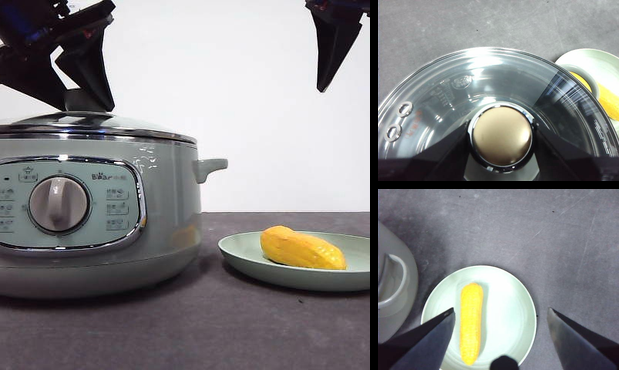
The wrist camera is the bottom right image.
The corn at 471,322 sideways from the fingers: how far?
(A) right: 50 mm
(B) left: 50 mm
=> B
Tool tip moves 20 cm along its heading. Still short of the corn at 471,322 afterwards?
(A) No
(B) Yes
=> A
